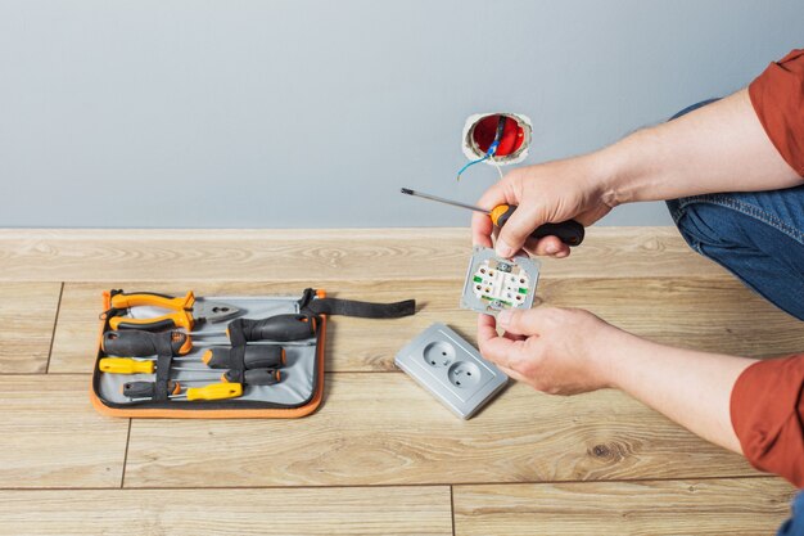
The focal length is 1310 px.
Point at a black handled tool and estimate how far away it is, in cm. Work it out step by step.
Location: (505, 214)
Edge pixels: (402, 189), (582, 237)
Span in the image = √((582 - 402)² + (237 - 189)²) = 186 px
Actual span ≈ 18.7 cm
Depth = focal length × actual span / span in the image = 1310 × 18.7 / 186 = 131.7 cm
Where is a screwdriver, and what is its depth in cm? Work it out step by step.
Location: (154, 339)
Edge pixels: (100, 342), (290, 345)
Span in the image = √((290 - 100)² + (345 - 342)²) = 190 px
Actual span ≈ 21.5 cm
Depth = focal length × actual span / span in the image = 1310 × 21.5 / 190 = 148.2 cm
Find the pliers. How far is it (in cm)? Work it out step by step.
Location: (172, 319)
Edge pixels: (107, 311), (242, 312)
Span in the image = √((242 - 107)² + (312 - 311)²) = 135 px
Actual span ≈ 15.7 cm
Depth = focal length × actual span / span in the image = 1310 × 15.7 / 135 = 152.3 cm
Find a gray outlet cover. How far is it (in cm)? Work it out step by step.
Location: (451, 370)
Edge pixels: (410, 342), (491, 397)
Span in the image = √((491 - 410)² + (397 - 342)²) = 98 px
Actual span ≈ 11.3 cm
Depth = focal length × actual span / span in the image = 1310 × 11.3 / 98 = 151.1 cm
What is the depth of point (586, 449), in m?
1.476
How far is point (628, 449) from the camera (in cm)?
147.9
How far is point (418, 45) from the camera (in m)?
1.387
